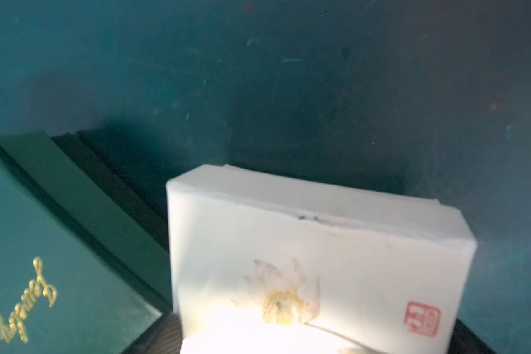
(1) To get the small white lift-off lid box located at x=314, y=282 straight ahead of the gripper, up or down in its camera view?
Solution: Up.
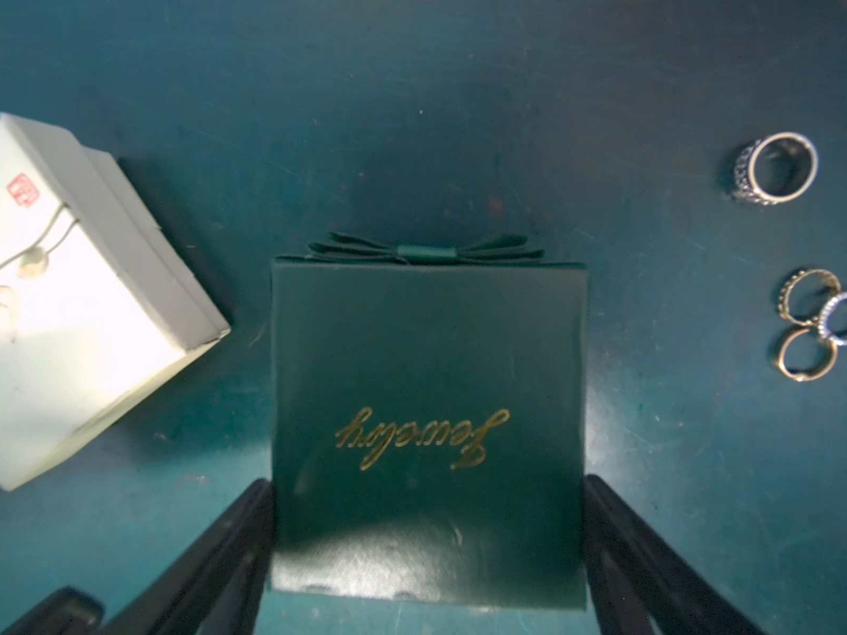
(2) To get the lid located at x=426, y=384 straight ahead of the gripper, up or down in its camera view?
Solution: Up.
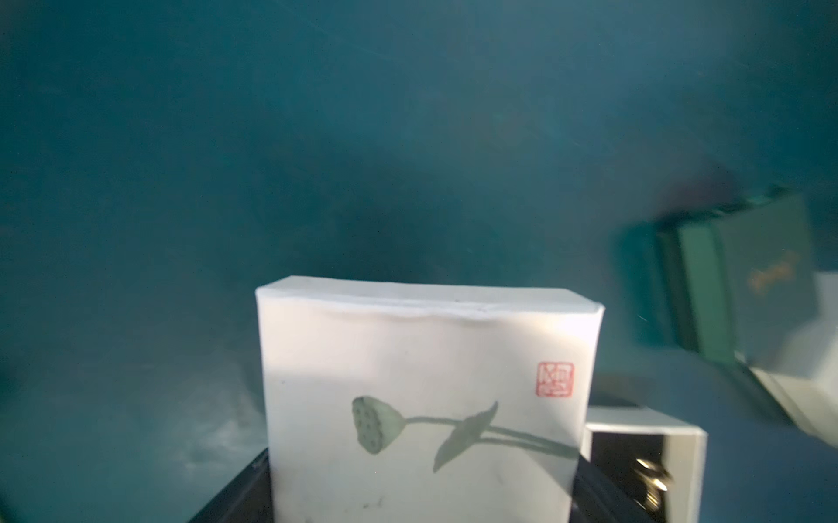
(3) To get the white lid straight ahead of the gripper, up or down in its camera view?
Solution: Up.
